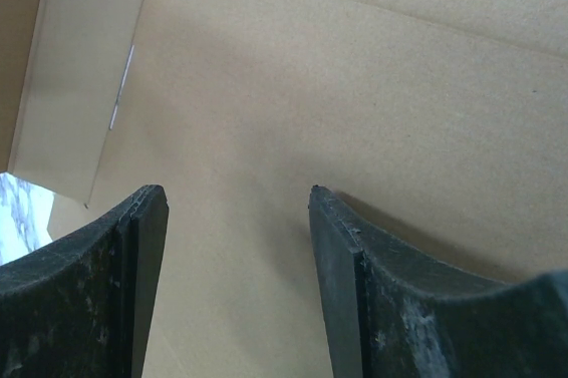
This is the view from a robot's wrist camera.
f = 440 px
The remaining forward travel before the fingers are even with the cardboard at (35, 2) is 6.2 in.
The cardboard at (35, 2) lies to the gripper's left.
